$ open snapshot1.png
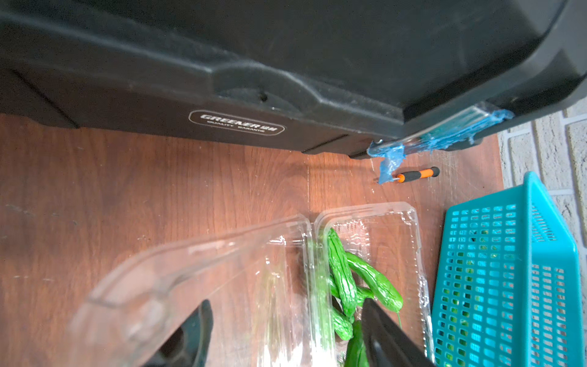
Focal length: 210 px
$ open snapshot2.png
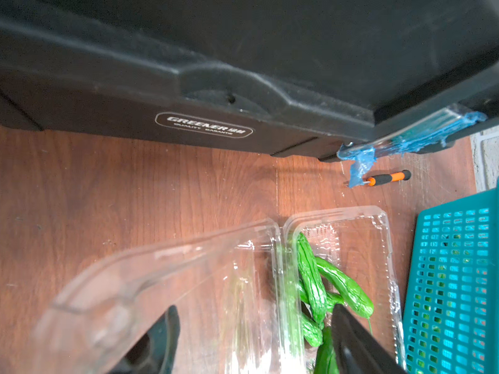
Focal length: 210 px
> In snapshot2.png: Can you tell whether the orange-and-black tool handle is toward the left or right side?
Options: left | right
right
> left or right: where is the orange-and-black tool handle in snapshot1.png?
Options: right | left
right
